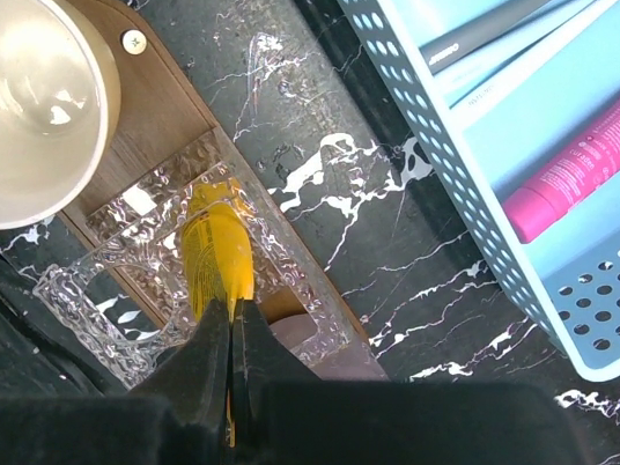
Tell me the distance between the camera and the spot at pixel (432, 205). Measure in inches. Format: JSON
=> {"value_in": 13.3}
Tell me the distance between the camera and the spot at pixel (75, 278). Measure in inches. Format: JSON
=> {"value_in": 7.5}
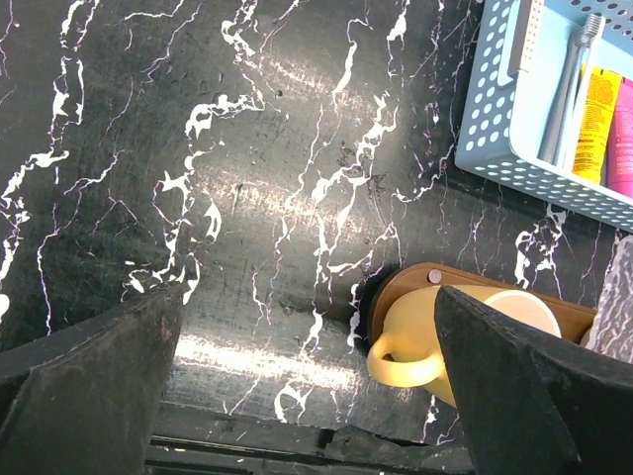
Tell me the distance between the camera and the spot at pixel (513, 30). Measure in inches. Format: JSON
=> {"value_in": 13.5}
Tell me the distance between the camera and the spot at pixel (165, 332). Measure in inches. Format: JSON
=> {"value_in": 5.2}
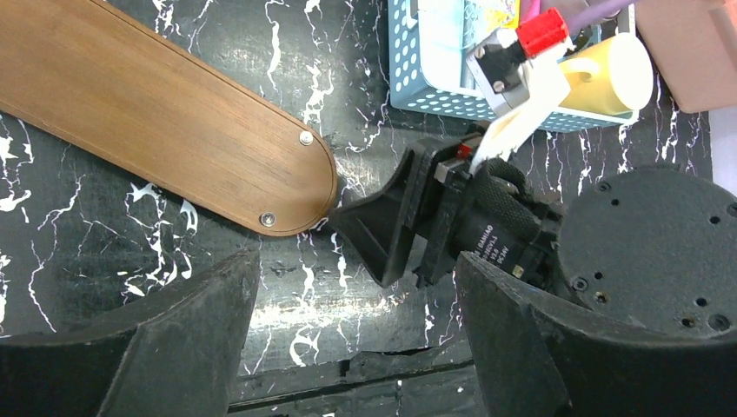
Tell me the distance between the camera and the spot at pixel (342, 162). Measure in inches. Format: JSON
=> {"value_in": 14.3}
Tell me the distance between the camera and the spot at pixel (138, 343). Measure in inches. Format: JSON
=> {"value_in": 2.7}
